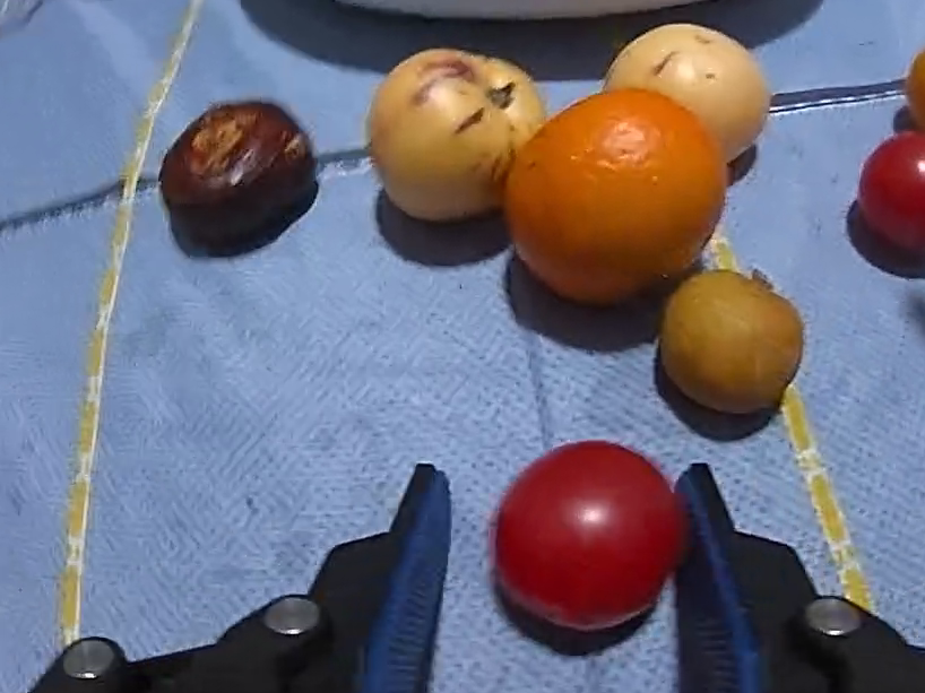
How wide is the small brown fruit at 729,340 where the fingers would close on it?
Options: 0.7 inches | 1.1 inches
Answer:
1.1 inches
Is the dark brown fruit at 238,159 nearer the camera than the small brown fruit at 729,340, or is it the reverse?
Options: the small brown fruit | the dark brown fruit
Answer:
the small brown fruit
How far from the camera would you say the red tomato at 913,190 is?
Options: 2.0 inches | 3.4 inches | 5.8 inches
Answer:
5.8 inches
